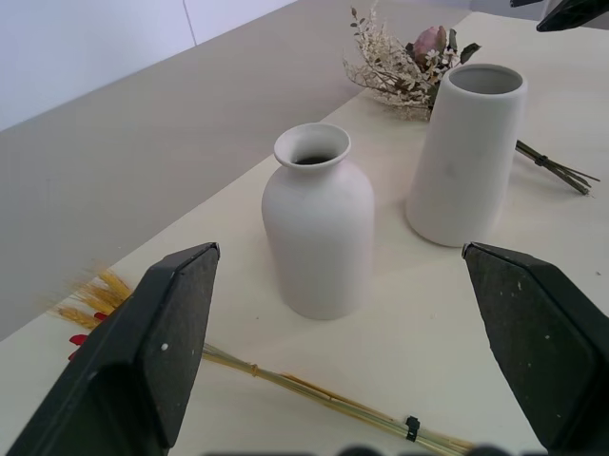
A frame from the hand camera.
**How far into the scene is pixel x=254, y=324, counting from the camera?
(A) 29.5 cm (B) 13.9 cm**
A

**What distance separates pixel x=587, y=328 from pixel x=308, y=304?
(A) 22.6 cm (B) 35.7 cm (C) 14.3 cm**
A

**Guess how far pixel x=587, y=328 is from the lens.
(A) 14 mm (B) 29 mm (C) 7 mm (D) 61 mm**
D

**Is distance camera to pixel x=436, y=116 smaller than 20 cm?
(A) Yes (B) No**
B

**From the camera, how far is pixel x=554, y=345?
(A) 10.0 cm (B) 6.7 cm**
B

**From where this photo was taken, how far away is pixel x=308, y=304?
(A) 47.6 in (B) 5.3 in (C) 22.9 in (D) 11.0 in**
D

